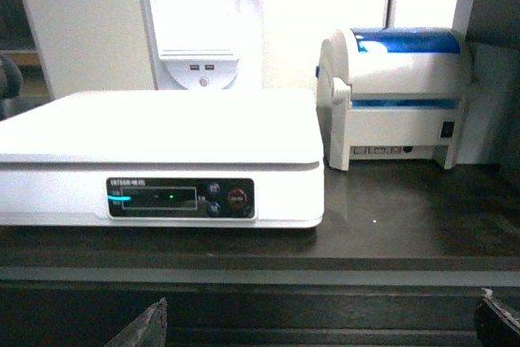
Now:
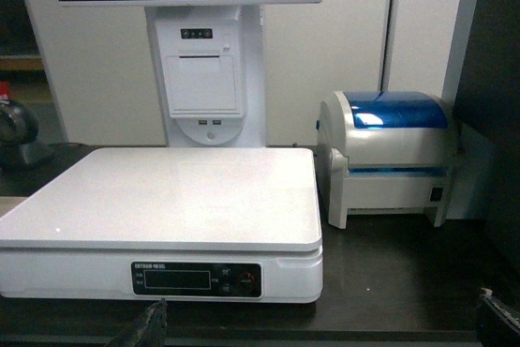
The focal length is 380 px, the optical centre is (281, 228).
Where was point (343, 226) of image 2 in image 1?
[346, 167]
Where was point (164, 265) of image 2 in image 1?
[144, 182]
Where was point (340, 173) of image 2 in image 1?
[342, 104]
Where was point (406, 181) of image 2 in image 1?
[414, 114]
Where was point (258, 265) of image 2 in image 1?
[250, 180]
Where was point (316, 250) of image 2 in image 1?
[316, 163]
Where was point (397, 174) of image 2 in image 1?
[404, 107]
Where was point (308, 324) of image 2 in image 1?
[308, 252]
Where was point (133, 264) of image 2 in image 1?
[109, 180]
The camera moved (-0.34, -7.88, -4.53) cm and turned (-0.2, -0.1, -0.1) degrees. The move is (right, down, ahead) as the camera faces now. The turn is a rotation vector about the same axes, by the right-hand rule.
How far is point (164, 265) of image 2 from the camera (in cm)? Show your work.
Same point in image 1: (144, 182)
Lens distortion: small
Without the rotation = (144, 182) rotated by (0.2, 0.1, 0.1) degrees = (145, 180)
Disparity in y = 180 − 265 = -85 px
Pixels from centre = 180 − 228 = -48 px
Depth = (focal length × move down − pixels from centre × move ahead) ÷ disparity = (380 × (-7.88) − (-48) × (-4.53)) ÷ (-85) = (-2994.4 − 217.44) ÷ (-85) = -3211.84 ÷ (-85) = 37.8 cm
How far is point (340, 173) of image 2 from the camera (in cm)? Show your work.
Same point in image 1: (342, 104)
Lens distortion: small
Without the rotation = (342, 104) rotated by (0.2, 0.1, 0.1) degrees = (343, 103)
Disparity in y = 103 − 173 = -70 px
Pixels from centre = 103 − 228 = -125 px
Depth = (focal length × move down − pixels from centre × move ahead) ÷ disparity = (380 × (-7.88) − (-125) × (-4.53)) ÷ (-70) = (-2994.4 − 566.25) ÷ (-70) = -3560.65 ÷ (-70) = 50.9 cm
